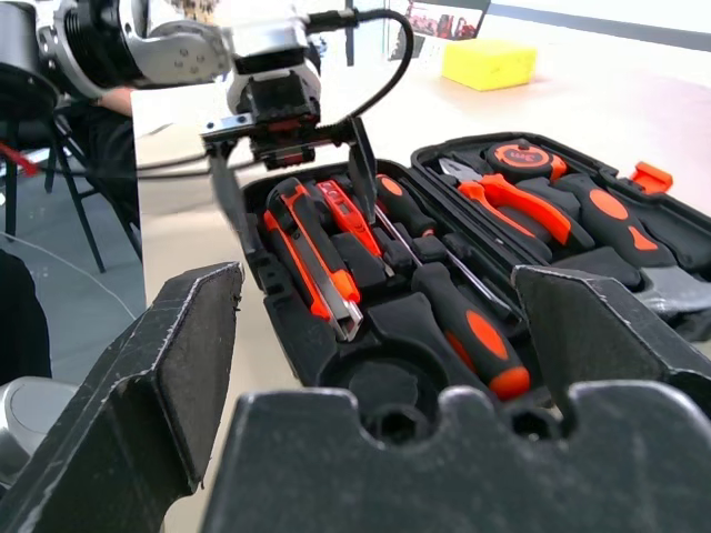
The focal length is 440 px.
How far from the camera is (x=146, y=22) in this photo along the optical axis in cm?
28.8

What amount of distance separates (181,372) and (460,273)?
8.77 inches

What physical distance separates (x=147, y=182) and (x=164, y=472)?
399mm

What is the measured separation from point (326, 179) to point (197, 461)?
1.003 feet

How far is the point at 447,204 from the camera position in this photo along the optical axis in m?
0.307

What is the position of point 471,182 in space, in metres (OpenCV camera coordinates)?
(0.091, -0.062, 0.335)

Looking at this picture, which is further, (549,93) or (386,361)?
(549,93)

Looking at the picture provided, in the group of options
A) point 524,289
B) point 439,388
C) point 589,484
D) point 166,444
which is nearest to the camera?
point 589,484

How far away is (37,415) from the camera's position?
316mm

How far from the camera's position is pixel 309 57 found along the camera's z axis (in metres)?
0.255

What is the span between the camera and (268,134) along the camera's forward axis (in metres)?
0.271

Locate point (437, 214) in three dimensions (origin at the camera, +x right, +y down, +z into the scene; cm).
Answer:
(6.0, -3.4, 31.2)

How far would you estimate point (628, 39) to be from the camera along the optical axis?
32.06 inches

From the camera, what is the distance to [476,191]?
329mm

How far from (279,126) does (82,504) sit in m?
0.240

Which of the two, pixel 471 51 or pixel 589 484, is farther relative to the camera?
pixel 471 51

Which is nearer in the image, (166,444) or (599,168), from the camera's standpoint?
(166,444)

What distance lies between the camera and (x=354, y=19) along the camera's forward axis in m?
0.257

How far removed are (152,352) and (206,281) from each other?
0.022 meters

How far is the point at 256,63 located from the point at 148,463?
223mm

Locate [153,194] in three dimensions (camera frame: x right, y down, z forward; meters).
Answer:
(-0.177, -0.061, 0.390)

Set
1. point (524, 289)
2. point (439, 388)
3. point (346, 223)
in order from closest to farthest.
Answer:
point (524, 289) < point (439, 388) < point (346, 223)

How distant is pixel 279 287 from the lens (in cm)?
24.9
